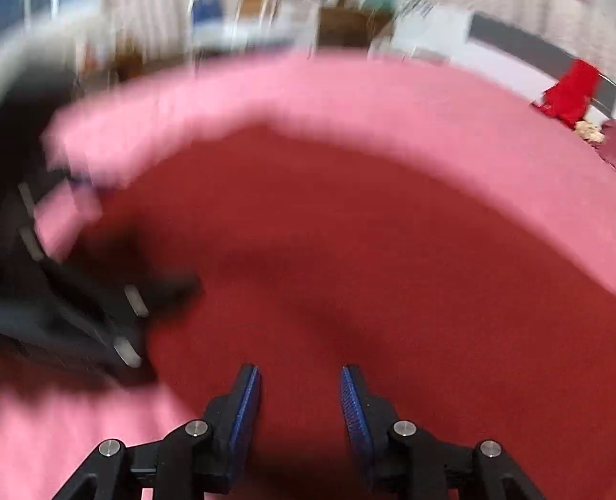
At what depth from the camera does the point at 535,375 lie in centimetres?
10.9

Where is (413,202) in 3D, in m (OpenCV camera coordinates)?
(0.073, -0.034, 0.194)

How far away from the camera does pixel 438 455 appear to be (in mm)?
56

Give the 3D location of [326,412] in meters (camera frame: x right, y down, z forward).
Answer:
(0.007, 0.061, 0.100)

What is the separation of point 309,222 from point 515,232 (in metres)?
0.152

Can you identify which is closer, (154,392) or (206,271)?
(154,392)

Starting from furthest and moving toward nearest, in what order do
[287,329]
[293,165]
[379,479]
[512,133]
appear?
[512,133], [293,165], [287,329], [379,479]

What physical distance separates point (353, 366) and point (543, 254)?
17.6cm

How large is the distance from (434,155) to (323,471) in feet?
0.937

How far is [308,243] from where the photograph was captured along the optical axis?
0.542ft

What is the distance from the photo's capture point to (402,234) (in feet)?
0.568

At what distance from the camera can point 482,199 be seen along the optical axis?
0.211m

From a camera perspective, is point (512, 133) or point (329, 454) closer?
point (329, 454)

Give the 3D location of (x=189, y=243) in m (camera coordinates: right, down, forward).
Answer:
(-0.069, -0.006, 0.165)

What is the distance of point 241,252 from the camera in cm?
15.9

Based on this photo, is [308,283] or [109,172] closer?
[308,283]

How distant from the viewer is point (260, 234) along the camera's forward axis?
16.9cm

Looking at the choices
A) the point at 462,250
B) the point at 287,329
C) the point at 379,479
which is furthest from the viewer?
the point at 462,250

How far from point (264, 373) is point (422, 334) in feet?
0.242

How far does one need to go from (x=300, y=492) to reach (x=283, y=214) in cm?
14.9

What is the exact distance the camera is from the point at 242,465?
0.067 m

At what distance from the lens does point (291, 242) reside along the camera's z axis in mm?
165

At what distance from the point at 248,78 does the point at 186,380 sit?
53.9 centimetres
